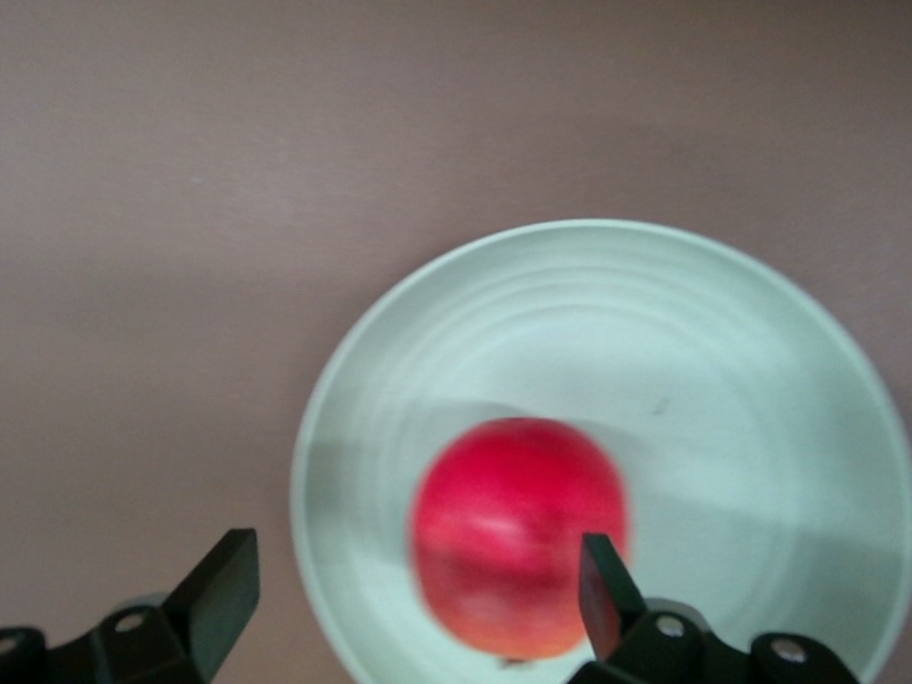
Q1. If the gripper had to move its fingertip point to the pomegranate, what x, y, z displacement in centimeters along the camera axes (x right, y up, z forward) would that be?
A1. (2.6, 1.1, 1.1)

